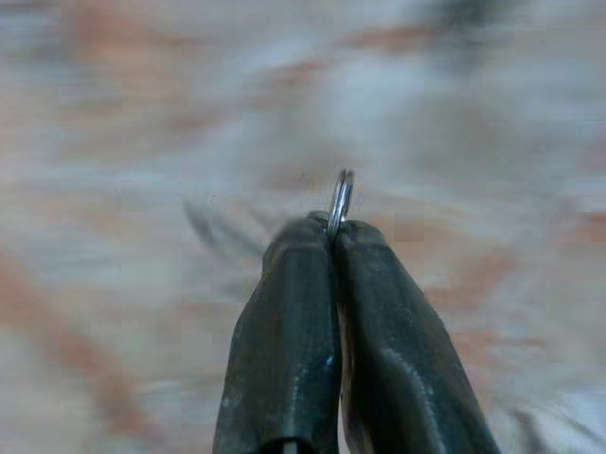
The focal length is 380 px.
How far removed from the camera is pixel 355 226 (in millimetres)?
88

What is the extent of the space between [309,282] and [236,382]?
1.9 centimetres

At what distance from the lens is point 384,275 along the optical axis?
68mm

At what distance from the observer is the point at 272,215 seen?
9.18 inches

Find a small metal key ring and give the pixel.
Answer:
(340, 199)

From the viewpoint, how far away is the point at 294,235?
7.7 cm

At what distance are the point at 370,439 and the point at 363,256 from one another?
30mm

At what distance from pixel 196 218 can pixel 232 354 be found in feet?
0.545

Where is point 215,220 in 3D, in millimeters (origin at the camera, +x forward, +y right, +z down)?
(224, -50, 0)

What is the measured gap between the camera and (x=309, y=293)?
0.204 ft

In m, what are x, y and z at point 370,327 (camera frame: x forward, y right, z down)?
(0.061, 0.011, 0.017)

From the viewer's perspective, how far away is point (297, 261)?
0.068 m

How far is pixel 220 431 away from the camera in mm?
56

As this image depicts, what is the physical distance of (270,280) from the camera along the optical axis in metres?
0.067
